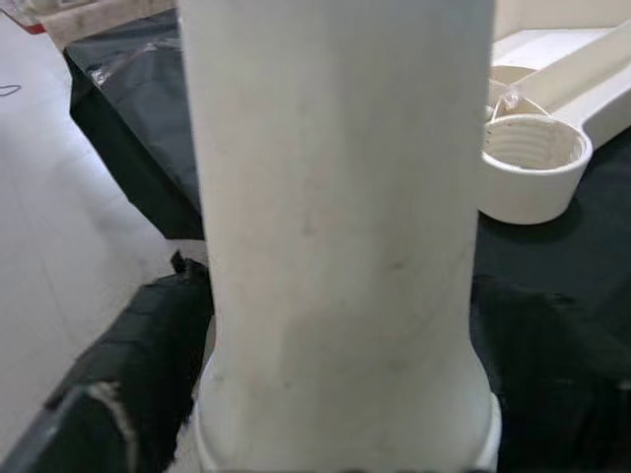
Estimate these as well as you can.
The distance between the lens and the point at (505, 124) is 9 in.
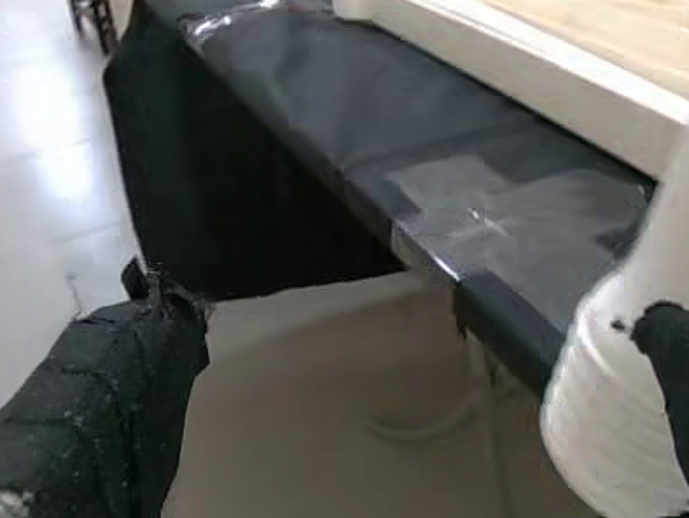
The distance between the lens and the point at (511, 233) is 13 in.
